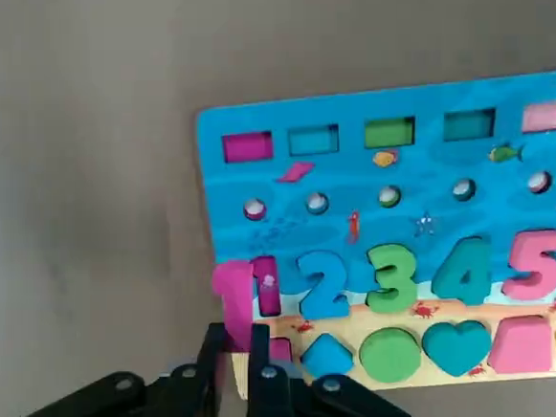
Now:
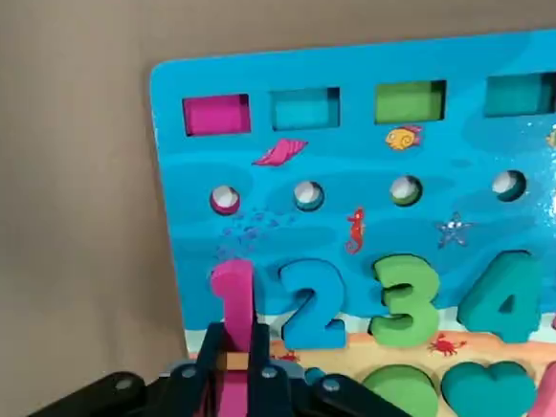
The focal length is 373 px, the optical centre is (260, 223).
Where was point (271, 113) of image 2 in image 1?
[288, 144]
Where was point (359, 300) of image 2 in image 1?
[357, 279]
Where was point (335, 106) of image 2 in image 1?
[335, 137]
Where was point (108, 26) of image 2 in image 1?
[162, 82]
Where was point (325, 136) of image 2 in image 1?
[329, 159]
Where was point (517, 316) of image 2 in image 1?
[473, 285]
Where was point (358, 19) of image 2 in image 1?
[349, 72]
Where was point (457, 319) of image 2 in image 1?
[431, 290]
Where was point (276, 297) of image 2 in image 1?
[294, 280]
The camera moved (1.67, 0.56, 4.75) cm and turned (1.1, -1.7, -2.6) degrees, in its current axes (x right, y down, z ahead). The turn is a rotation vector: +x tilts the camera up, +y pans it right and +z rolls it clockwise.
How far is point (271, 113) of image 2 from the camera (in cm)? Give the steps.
Match in image 1: (288, 144)
Lens distortion: small
With the camera's turn undone = (288, 144) rotated by (-1.1, 1.7, 2.6) degrees = (302, 153)
Parallax in y = 153 - 113 = 40 px
Pixels from centre = 153 - 223 = -70 px
Depth = (focal length × move down - pixels from centre × move ahead) / parallax = (373 × 0.56 - (-70) × 4.75) / 40 = (208.88 - (-332.5)) / 40 = 541.38 / 40 = 13.5 cm
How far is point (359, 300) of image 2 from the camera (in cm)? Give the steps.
Match in image 1: (357, 279)
Lens distortion: small
With the camera's turn undone = (357, 279) rotated by (-1.1, 1.7, 2.6) degrees = (366, 291)
Parallax in y = 291 - 300 = -9 px, too small to triangulate
Depth ≈ 15.5 cm
